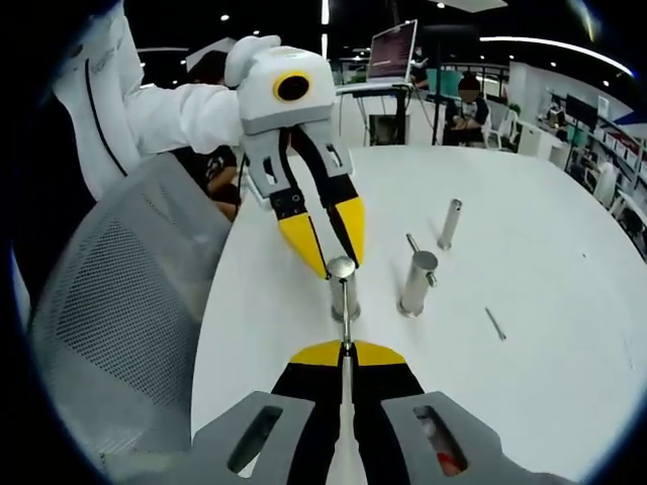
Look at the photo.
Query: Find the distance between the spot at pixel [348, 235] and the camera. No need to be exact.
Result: 15 centimetres
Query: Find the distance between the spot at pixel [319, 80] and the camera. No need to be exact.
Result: 12 centimetres
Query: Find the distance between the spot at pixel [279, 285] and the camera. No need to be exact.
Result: 22 centimetres
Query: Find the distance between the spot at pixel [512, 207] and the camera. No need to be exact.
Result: 29 centimetres
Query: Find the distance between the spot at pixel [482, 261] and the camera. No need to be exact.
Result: 21 centimetres
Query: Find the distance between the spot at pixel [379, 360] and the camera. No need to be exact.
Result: 8 centimetres
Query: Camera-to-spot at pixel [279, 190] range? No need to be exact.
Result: 14 centimetres
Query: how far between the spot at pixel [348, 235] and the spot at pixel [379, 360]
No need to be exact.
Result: 9 centimetres
